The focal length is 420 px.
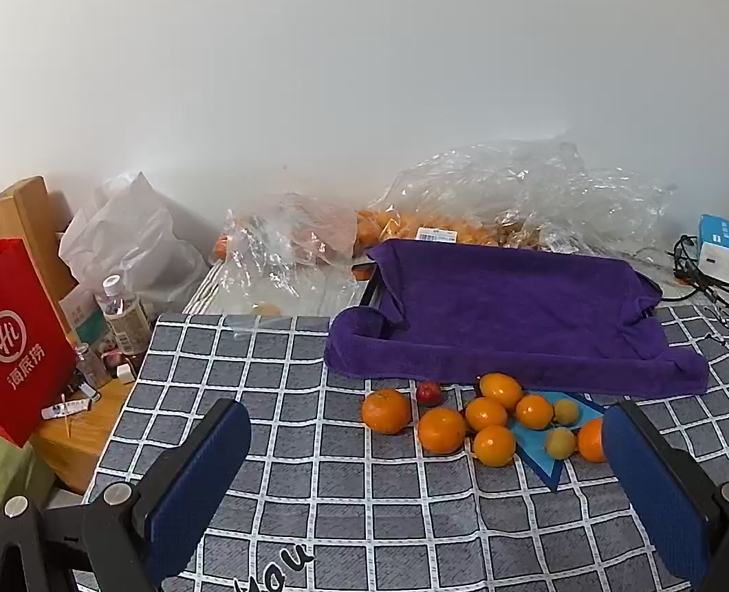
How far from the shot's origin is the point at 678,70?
46.7 centimetres

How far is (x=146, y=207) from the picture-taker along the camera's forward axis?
0.58 meters

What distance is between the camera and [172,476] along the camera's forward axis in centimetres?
7.6

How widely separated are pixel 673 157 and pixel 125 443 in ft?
2.83

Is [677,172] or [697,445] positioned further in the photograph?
[677,172]

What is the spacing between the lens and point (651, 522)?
0.221 ft

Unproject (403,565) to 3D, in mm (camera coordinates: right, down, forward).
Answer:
(20, 185, 248)

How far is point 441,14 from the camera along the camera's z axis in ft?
1.64

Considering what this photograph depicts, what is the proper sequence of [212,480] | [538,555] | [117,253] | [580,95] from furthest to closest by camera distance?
[117,253] > [580,95] > [538,555] > [212,480]

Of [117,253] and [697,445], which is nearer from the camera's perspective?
[697,445]

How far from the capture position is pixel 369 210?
62.1 cm

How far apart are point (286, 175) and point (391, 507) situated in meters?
0.54

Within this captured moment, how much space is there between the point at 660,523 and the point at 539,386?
1.064 ft

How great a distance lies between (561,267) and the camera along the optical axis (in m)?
0.51

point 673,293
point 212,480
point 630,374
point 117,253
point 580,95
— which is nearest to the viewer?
point 212,480

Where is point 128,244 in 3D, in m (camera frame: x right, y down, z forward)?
(-0.367, -0.075, 0.578)

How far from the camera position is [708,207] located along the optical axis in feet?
1.90

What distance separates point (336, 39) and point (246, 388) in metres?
0.49

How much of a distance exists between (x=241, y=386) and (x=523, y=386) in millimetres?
273

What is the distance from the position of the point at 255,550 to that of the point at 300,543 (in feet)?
0.12

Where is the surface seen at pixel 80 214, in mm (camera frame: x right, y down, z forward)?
(-502, -133, 606)

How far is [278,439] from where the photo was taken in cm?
35.3

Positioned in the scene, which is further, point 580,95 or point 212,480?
point 580,95
